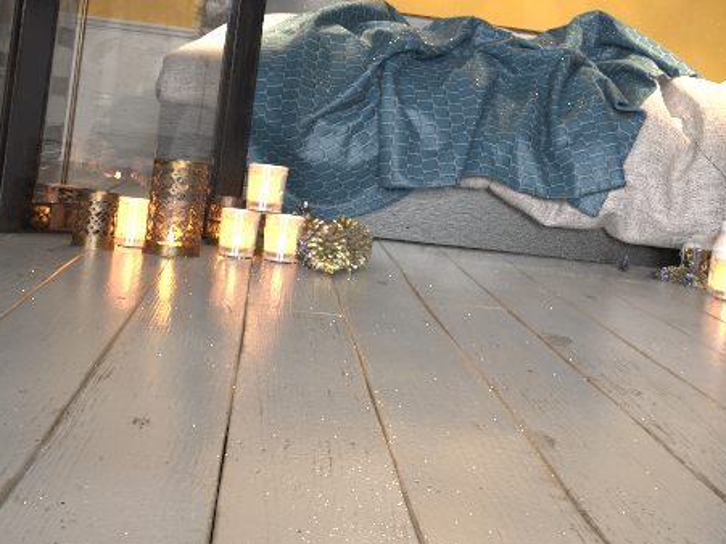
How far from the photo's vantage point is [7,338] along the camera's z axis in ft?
5.88

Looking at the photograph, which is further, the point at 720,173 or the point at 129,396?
the point at 720,173

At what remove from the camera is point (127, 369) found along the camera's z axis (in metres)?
1.67

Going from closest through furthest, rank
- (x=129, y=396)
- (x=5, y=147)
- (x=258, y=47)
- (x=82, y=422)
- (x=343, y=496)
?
(x=343, y=496) < (x=82, y=422) < (x=129, y=396) < (x=5, y=147) < (x=258, y=47)

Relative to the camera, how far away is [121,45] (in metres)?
2.99

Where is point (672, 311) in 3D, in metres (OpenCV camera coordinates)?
(0.64, 0.08, 2.92)

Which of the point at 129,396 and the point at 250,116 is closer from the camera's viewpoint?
the point at 129,396

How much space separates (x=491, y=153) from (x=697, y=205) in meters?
0.57

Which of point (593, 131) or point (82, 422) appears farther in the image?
point (593, 131)

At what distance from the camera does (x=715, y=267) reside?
3254 mm

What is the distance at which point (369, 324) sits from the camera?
2243 mm

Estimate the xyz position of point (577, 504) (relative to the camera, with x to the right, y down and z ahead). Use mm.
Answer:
(192, 207, 1287)

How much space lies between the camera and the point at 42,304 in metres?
2.08

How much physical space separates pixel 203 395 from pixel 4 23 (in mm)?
1908

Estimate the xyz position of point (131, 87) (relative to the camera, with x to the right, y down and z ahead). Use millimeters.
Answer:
(-485, -389, 3029)

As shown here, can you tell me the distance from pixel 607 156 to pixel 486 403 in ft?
6.92

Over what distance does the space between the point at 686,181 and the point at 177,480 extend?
276 cm

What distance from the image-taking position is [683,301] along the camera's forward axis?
313 cm

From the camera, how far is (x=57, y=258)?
2637mm

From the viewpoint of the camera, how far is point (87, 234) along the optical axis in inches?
115

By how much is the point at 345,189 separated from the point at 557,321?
4.26ft

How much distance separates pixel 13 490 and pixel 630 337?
4.84 feet

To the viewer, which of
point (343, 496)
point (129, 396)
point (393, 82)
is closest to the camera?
point (343, 496)
